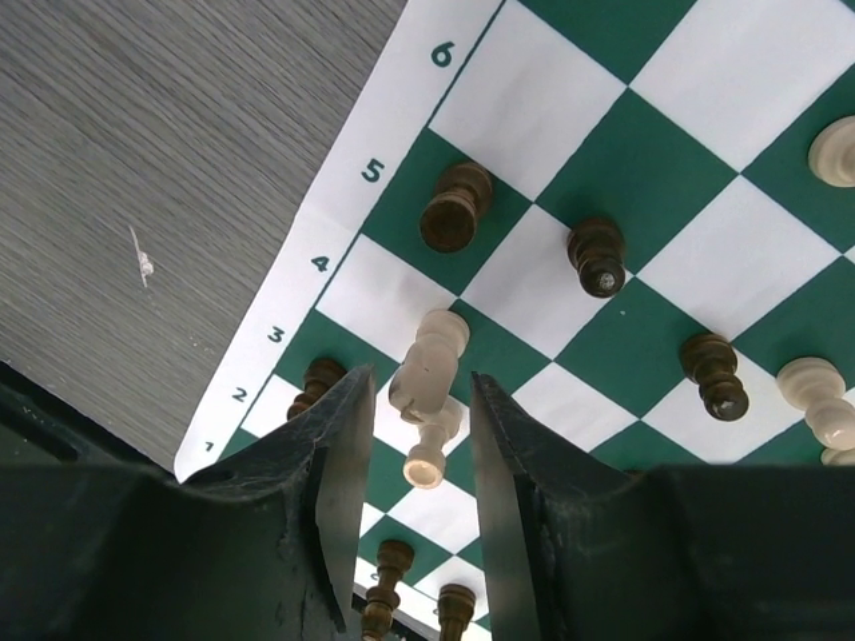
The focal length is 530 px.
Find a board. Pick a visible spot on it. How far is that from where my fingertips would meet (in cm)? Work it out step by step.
Where the fingertips would meet: at (419, 383), depth: about 14.9 cm
Board: at (665, 119), depth: about 13.0 cm
Ahead = object depth - fingertip depth = 13.0 - 14.9 = -1.9 cm
Right of the fingertips: about 6.2 cm
Down from the fingertips: about -6.8 cm
Total distance = sqrt(ahead^2 + right^2 + down^2) = sqrt((-1.9)^2 + 6.2^2 + (-6.8)^2) = 9.4 cm
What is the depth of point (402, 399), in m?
0.145
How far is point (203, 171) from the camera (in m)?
0.164
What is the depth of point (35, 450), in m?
0.248
